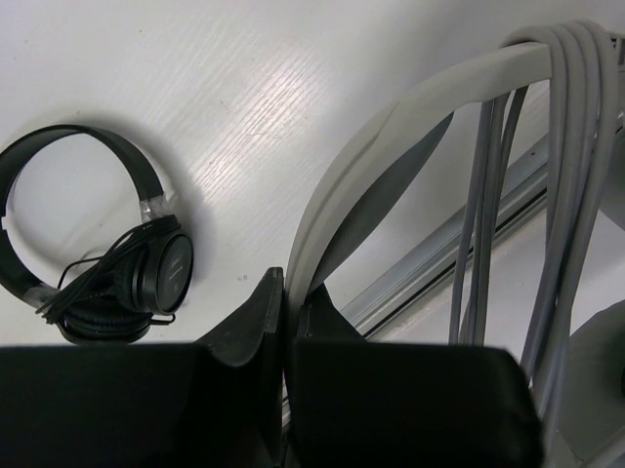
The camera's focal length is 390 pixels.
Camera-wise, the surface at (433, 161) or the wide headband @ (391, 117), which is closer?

the wide headband @ (391, 117)

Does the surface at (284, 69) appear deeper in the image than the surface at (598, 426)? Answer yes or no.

yes

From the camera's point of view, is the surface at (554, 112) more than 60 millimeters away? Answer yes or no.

yes

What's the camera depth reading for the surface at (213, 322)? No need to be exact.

~353 millimeters

